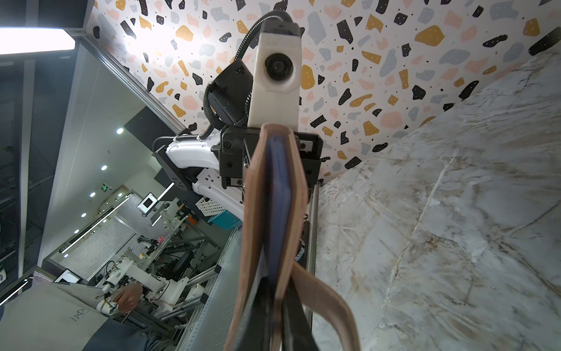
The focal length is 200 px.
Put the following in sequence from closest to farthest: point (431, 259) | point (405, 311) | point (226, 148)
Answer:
point (226, 148) < point (405, 311) < point (431, 259)

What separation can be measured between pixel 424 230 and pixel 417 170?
0.507 feet

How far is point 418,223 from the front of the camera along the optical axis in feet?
1.19

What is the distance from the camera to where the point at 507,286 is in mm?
234

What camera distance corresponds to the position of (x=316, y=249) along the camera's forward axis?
0.51 m

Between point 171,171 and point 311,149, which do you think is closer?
point 311,149

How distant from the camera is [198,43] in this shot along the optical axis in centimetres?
64.4

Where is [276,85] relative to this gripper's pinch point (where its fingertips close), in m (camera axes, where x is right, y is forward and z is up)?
(0.001, 0.066, 0.118)

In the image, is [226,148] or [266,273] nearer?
[266,273]

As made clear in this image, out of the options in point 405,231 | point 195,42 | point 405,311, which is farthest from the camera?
point 195,42

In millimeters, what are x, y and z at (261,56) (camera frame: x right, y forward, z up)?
(-12, 144, 81)

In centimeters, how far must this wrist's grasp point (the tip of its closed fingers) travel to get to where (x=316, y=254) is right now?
44.3

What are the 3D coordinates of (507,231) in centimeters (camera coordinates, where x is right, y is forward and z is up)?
(31.4, 26.8, -7.3)

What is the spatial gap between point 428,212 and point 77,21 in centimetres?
113.9

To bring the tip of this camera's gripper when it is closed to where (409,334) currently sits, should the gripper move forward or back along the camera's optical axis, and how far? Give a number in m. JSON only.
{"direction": "forward", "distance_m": 0.174}

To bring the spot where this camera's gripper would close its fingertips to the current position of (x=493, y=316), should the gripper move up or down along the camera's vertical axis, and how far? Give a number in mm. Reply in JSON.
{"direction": "down", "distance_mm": 104}

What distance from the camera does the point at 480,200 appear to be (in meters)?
0.32

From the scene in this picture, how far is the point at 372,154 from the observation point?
2.243ft

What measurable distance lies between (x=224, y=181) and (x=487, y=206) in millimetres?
395

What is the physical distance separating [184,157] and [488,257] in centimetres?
51.5

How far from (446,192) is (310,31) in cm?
50.7

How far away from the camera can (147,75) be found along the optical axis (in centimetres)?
73.6

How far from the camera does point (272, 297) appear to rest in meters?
0.08

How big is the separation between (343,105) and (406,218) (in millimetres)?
380

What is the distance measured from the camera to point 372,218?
1.472ft

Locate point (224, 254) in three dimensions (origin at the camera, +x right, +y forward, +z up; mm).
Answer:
(-255, 943, -360)

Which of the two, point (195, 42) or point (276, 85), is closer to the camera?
point (276, 85)
